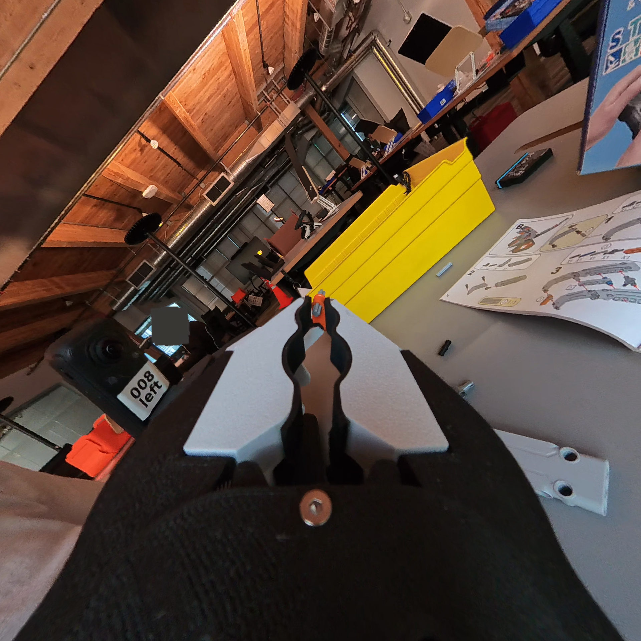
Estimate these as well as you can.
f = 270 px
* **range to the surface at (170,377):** 1.89 meters.
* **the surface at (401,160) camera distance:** 3.16 meters.
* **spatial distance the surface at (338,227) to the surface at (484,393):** 1.56 meters.
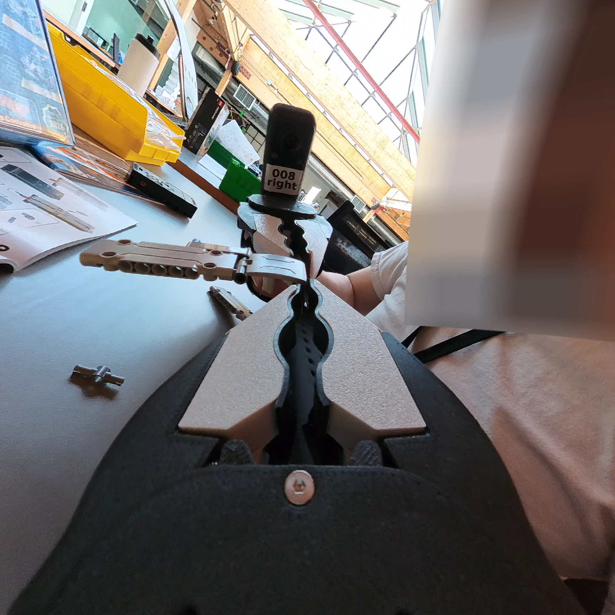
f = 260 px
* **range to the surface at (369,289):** 0.52 meters.
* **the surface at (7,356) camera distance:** 0.13 meters.
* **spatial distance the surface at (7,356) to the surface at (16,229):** 0.11 meters.
